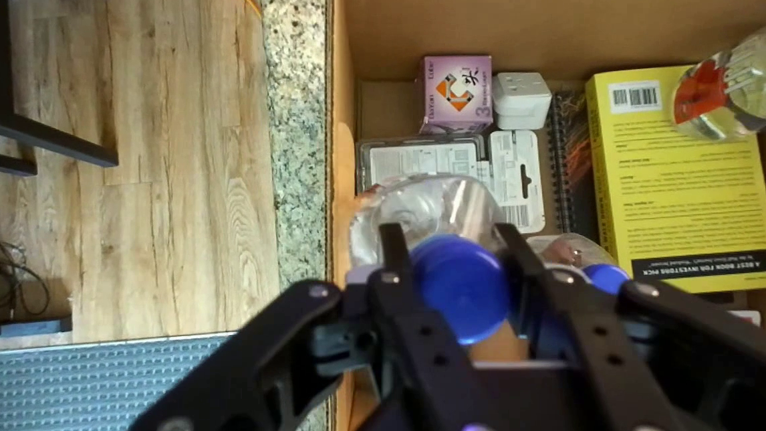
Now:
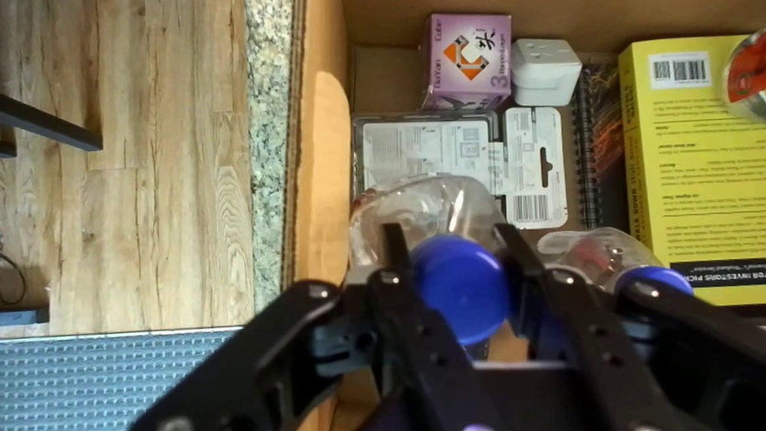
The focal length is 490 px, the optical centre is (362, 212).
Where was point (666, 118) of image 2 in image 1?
[625, 137]
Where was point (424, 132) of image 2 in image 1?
[422, 154]
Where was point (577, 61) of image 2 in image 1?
[547, 93]
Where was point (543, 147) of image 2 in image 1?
[522, 164]
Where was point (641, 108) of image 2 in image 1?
[603, 129]
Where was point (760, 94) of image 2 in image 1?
[701, 116]
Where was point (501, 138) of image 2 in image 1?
[487, 157]
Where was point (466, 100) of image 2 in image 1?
[456, 126]
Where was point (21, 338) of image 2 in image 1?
[46, 347]
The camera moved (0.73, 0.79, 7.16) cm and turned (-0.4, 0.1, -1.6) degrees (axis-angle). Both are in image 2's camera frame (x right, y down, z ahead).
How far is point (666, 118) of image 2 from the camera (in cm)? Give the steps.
Same point in image 1: (625, 137)
Lens distortion: small
Corrected for the turn = (625, 137) rotated by (0.4, -0.1, 1.6) degrees = (626, 141)
Shift in x = 626 - 666 = -40 px
Pixels from centre = 626 - 362 = 264 px
Depth = (focal length * move right - pixels from centre * move ahead) / shift = (490 * 0.73 - 264 * 7.16) / (-40) = (357.7 - 1890.24) / (-40) = -1532.54 / (-40) = 38.3 cm
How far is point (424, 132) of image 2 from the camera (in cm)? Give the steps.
Same point in image 1: (422, 154)
Lens distortion: small
Corrected for the turn = (422, 154) rotated by (0.4, -0.1, 1.6) degrees = (423, 152)
Shift in y = 152 - 132 = 20 px
Pixels from centre = 152 - 212 = -60 px
Depth = (focal length * move down - pixels from centre * move ahead) / shift = (490 * 0.79 - (-60) * 7.16) / 20 = (387.1 - (-429.6)) / 20 = 816.7 / 20 = 40.8 cm
